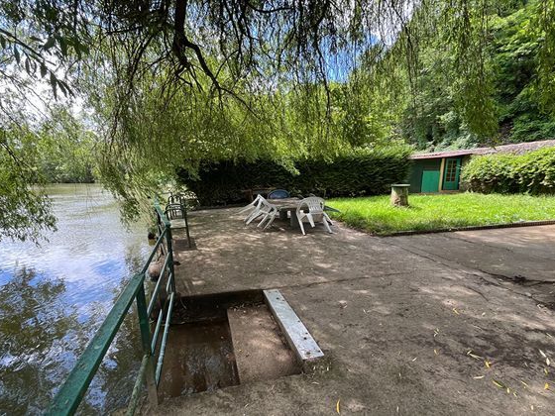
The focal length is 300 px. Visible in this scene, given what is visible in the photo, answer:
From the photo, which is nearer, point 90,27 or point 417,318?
point 417,318

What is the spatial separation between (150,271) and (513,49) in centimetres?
2547

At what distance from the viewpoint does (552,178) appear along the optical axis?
1029 centimetres

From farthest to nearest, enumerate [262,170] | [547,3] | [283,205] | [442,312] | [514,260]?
[262,170], [283,205], [514,260], [547,3], [442,312]

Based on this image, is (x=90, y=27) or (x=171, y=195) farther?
(x=171, y=195)

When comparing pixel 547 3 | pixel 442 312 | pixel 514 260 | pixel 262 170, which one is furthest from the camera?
pixel 262 170

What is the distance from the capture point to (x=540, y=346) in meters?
2.28

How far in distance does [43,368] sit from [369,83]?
15.1ft

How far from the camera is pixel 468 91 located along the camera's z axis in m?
2.89

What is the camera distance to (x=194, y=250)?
5.01 meters

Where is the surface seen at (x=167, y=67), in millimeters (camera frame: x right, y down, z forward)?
(-1456, -1854, 3877)

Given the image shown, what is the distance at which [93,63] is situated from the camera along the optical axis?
11.3 ft

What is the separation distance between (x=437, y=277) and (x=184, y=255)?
3.59 meters

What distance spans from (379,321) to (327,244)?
2.64 meters

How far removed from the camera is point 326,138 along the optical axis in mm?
4556

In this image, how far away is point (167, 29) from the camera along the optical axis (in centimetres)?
281

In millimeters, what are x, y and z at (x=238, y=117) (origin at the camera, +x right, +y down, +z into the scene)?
(-712, -1623, 5297)

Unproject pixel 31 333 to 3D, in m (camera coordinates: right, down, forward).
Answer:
(-3.02, 1.54, 3.52)

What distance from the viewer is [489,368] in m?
2.03

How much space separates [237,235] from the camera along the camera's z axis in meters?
6.03

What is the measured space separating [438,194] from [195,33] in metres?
12.8

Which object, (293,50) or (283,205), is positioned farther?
(283,205)

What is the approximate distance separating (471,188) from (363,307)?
13.0m
